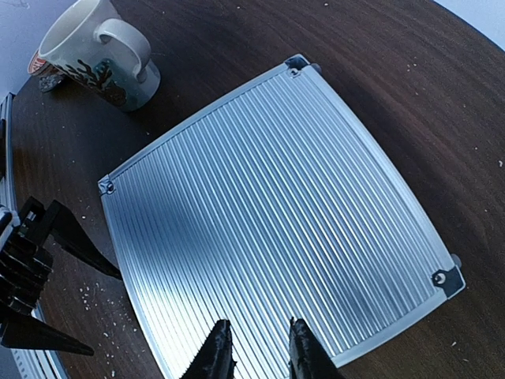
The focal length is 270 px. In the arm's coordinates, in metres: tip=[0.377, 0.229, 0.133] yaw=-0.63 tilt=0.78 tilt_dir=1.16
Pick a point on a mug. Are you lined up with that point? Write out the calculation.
Mug: pixel (90, 43)
Going straight down, the gripper lands at: (281, 313)
Offset right in the image ≈ -0.158 m
Offset up in the image ≈ 0.214 m
Image right, in the arm's axes = (cos(yaw), sin(yaw)) = (cos(-0.63), sin(-0.63)) = (0.808, -0.589)
Image up, in the arm's axes = (-sin(yaw), cos(yaw)) = (0.589, 0.808)
Move = offset right · image right + offset up · image up = -0.158 · (0.808, -0.589) + 0.214 · (0.589, 0.808) = (-0.002, 0.266) m
Target = tip + move = (0.377, 0.229) + (-0.002, 0.266) = (0.375, 0.495) m
Distance to move = √((-0.002)² + 0.266²) = 0.266 m
Lined up (within 0.02 m)? 0.266 ≥ 0.02, so no
